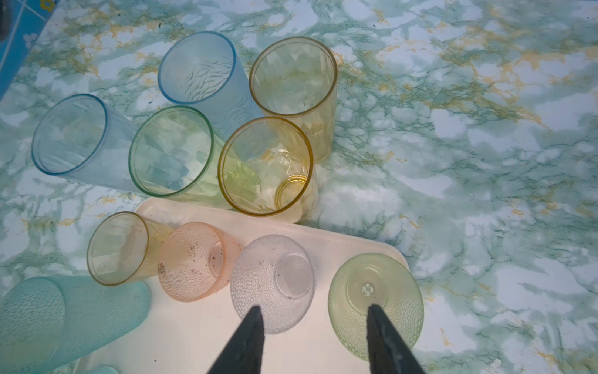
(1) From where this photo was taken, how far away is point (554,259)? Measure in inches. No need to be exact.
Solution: It's about 11 in away.
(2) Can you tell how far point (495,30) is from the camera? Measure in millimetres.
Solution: 347 mm or so.
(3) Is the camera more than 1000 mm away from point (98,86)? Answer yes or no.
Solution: No
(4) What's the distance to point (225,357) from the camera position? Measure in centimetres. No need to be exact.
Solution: The camera is 7 cm from point (225,357).
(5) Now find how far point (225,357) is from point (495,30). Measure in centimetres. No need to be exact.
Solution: My estimate is 50 cm.
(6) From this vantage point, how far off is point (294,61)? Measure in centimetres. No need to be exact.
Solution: It's roughly 25 cm from the lens.
